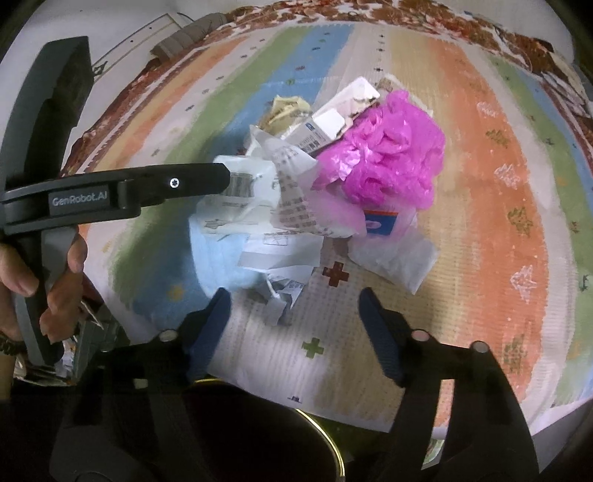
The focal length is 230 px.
How far away from the viewer does the spot at pixel x=264, y=339 sit?
6.6 in.
Tell me the distance between the camera and the spot at pixel x=400, y=120.
5.4 in.
Tell me the distance between the spot at pixel x=109, y=165 and the spot at pixel x=400, y=120.
21.7 in.
How do the spot at pixel x=272, y=96 and the spot at pixel x=109, y=165 compare, which is closer to the camera?
The spot at pixel x=272, y=96.
Find the distance between the spot at pixel x=220, y=181 and the camera.
4.9 in.
Which lies at a shorter distance from the camera: the spot at pixel x=410, y=91 or the spot at pixel x=408, y=194?
The spot at pixel x=408, y=194.
